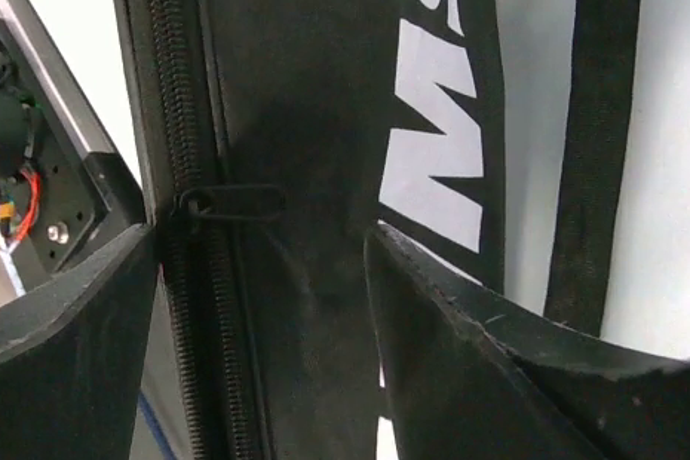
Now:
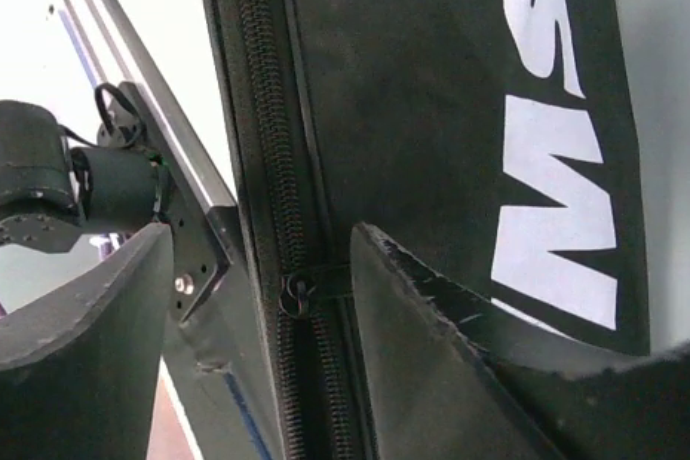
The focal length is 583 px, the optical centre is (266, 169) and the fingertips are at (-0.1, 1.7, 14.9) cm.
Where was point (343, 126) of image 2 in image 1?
[243, 41]
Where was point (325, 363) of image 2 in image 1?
[217, 288]
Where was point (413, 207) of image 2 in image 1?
[309, 124]
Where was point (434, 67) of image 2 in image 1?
out of view
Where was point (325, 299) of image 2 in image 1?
[219, 220]
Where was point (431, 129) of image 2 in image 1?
[328, 45]
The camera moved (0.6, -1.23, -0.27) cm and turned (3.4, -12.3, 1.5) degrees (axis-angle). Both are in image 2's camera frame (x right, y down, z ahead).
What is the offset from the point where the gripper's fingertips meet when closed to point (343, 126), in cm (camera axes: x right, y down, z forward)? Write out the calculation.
In image 1: (243, 41)
Lens distortion: small
Without the rotation = (243, 41) rotated by (-3.4, 12.3, -1.5) degrees = (366, 74)
Parallax in y = 74 - 126 = -52 px
Pixels from centre = 74 - 169 = -95 px
Depth = (focal length × move down - pixels from centre × move ahead) / parallax = (583 × (-1.23) - (-95) × (-0.27)) / (-52) = (-717.09 - 25.65) / (-52) = -742.74 / (-52) = 14.3 cm
Right of the camera = (x - centre x) × depth / focal length = (343 - 266) × 14.3 / 583 = 1.9 cm
Down from the camera = (y - centre y) × depth / focal length = (126 - 169) × 14.3 / 583 = -1.1 cm
Offset = (right, down, depth) - fingertips = (1.9, -1.1, 14.3) - (-0.1, 1.7, 14.9) = (2.0, -2.8, -0.6) cm
Is that point where the fingertips would close? no
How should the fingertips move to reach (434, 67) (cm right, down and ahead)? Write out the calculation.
In image 1: out of view, so can't triangulate
Depth by eye ≈ 15.5 cm
Right of the camera = (x - centre x) × depth / focal length = (434 - 266) × 15.5 / 583 = 4.5 cm
Down from the camera = (y - centre y) × depth / focal length = (67 - 169) × 15.5 / 583 = -2.7 cm
Offset = (right, down, depth) - fingertips = (4.5, -2.7, 15.5) - (-0.1, 1.7, 14.9) = (4.6, -4.4, 0.6) cm
Is that point where the fingertips would close? no
